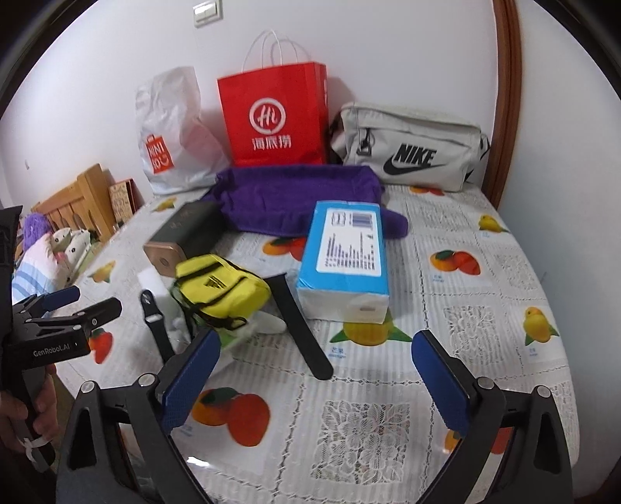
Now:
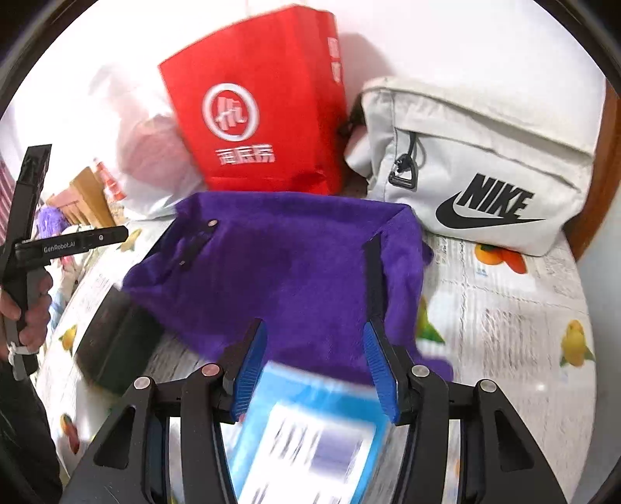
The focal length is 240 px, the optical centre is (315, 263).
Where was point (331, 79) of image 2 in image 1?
[323, 103]
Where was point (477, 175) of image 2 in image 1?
[402, 144]
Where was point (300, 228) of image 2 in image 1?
[307, 182]
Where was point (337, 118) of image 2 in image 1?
[325, 124]
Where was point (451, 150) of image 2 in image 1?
[387, 134]
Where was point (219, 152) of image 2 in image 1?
[255, 139]
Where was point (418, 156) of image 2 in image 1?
[371, 139]
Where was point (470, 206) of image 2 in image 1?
[401, 160]
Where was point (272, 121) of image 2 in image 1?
[293, 123]
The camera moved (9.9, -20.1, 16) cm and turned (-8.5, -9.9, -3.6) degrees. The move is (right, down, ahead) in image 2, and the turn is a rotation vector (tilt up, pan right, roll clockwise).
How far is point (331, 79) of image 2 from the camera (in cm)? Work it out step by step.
In image 1: (323, 103)
Lens distortion: too large to triangulate
Depth by eye ≈ 23.0 cm
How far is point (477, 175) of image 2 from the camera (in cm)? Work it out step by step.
In image 1: (402, 144)
Lens distortion: too large to triangulate
Depth by eye ≈ 19.4 cm
